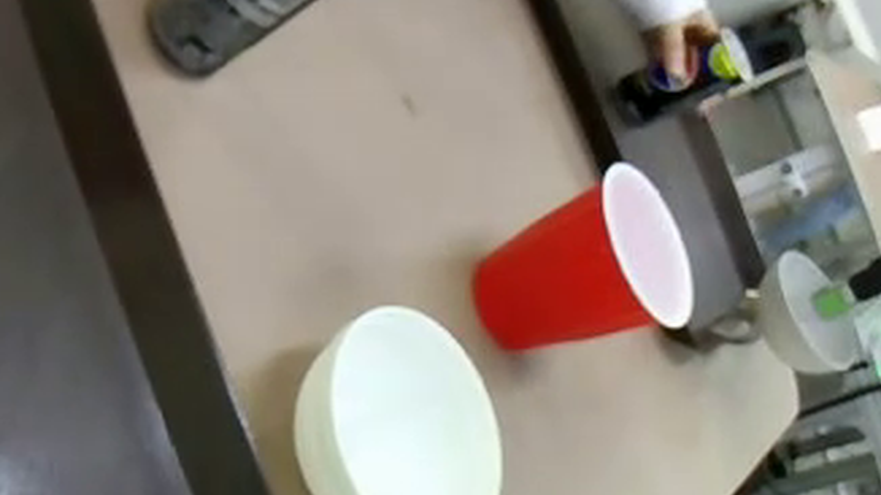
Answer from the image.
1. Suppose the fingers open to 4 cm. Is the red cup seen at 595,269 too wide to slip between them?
Yes
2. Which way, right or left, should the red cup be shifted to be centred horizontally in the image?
Left
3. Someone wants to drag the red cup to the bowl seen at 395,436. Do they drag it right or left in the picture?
Left
